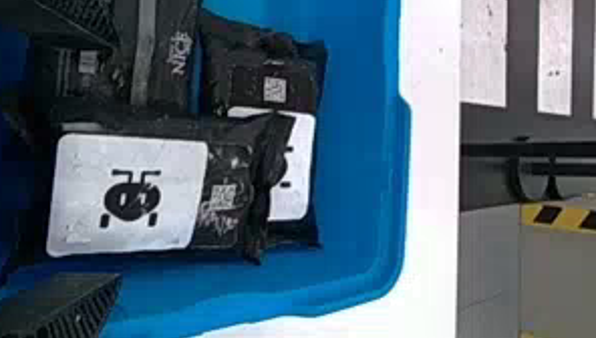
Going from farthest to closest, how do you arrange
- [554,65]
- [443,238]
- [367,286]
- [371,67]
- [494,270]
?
1. [554,65]
2. [494,270]
3. [443,238]
4. [371,67]
5. [367,286]

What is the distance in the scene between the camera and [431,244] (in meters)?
0.418

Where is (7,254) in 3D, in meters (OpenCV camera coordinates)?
(-0.135, 0.040, 0.194)

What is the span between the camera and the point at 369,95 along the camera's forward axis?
0.277m

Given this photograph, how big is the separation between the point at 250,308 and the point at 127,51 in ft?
0.434

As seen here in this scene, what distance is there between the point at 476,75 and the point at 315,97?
6.023 ft

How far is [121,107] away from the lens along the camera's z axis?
186 millimetres

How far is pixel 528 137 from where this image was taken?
2.254 m

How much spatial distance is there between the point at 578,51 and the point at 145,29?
301.1cm

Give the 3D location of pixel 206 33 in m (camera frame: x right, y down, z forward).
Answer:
(-0.053, -0.078, 0.245)

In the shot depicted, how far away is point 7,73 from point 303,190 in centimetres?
17.2

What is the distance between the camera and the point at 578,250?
2.032 meters

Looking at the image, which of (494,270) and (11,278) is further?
(494,270)

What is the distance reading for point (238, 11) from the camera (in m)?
0.274

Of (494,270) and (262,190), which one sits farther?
(494,270)

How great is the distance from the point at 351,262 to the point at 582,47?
2995 millimetres

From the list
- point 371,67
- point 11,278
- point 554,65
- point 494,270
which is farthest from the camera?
point 554,65

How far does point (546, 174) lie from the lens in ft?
7.611

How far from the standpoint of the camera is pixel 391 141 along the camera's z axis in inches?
10.70

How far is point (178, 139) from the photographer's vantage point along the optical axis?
0.644 ft

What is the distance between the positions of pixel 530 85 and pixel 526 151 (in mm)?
976

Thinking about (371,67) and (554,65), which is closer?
(371,67)

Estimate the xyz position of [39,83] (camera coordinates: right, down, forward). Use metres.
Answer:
(-0.112, -0.037, 0.181)
